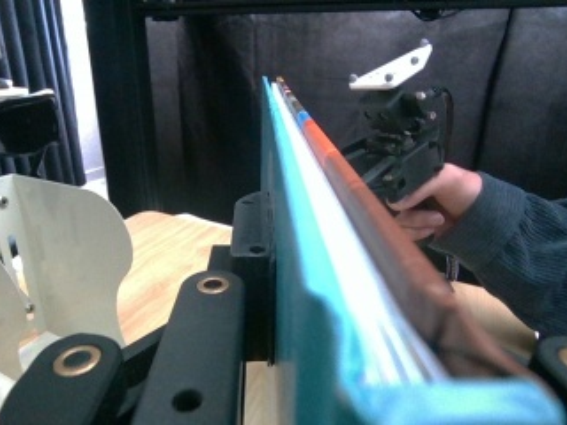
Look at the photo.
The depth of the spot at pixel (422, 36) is 107.7 cm.
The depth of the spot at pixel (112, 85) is 139.4 cm.
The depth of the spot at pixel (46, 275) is 34.9 cm.
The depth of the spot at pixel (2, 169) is 190.1 cm.
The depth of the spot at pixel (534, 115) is 101.6 cm.
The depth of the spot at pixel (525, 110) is 102.0 cm.
